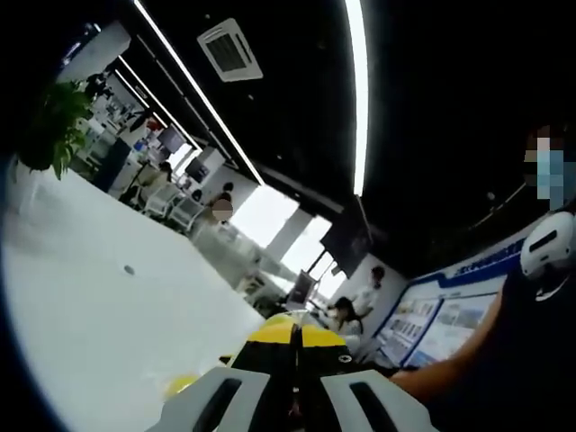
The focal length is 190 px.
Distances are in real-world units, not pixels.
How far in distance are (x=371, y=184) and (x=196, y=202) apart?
2969mm

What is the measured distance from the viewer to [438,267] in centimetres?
297.9

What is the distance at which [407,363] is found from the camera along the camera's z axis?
175.8cm

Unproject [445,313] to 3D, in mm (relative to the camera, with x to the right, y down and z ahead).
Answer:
(1921, 1015, 1781)

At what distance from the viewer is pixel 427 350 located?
157.9cm

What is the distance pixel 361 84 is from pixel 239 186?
5.236 meters

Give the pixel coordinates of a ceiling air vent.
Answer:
(229, 49)

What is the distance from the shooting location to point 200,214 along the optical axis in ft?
10.176

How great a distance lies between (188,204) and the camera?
9.363ft

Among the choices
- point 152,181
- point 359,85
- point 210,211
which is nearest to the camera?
point 359,85

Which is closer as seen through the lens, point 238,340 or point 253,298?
point 238,340

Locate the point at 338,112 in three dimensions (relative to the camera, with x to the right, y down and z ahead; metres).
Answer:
(0.547, -1.631, 2.116)

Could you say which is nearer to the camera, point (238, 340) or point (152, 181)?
point (238, 340)

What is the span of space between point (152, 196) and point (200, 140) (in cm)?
440.2

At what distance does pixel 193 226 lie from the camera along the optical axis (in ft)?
9.734

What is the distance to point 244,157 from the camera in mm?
4532

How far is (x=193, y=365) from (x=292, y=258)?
4713 millimetres

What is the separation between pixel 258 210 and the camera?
18.022ft
